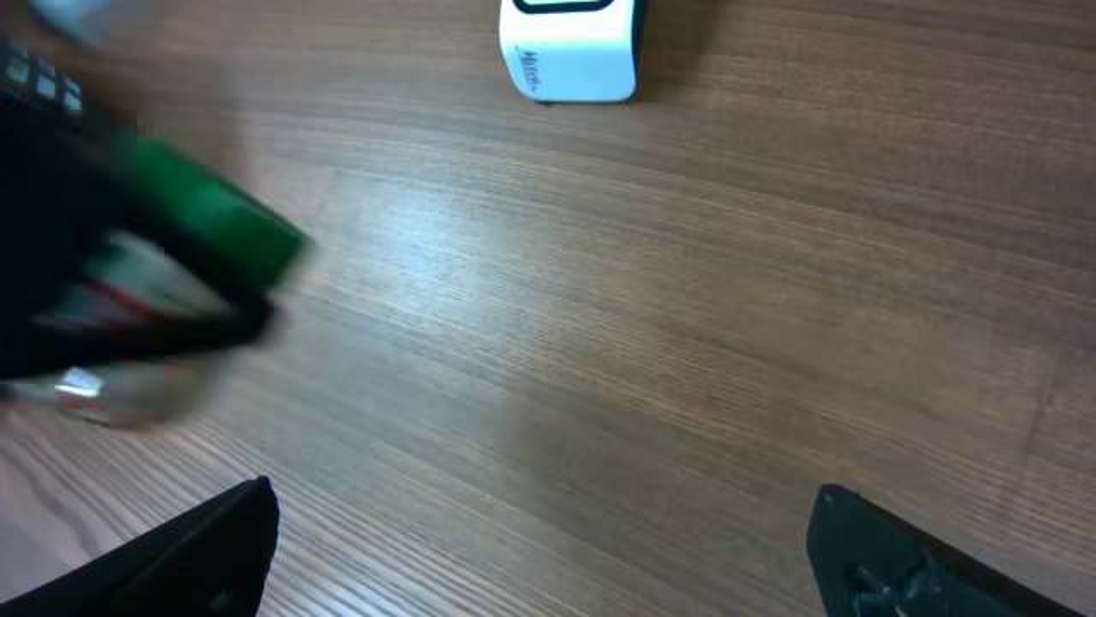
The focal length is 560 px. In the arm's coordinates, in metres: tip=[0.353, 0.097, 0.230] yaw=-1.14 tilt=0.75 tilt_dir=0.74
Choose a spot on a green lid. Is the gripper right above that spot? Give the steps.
Green lid: pixel (242, 232)
Where the gripper would land: (658, 478)
Gap right in the picture: about -0.113 m
Gap up in the picture: about 0.078 m
Picture right, in the arm's axes = (cos(yaw), sin(yaw)) = (cos(-1.14), sin(-1.14)) = (0.418, -0.909)
Picture up, in the arm's axes = (-sin(yaw), cos(yaw)) = (0.909, 0.418)
Move = gap right * picture right + gap up * picture up = -0.113 * (0.418, -0.909) + 0.078 * (0.909, 0.418) = (0.024, 0.135) m
New position = tip + move = (0.353, 0.097) + (0.024, 0.135) = (0.377, 0.232) m
Length of the move = sqrt(0.024^2 + 0.135^2) = 0.137 m
Lined up (within 0.02 m)? 0.137 >= 0.02, so no
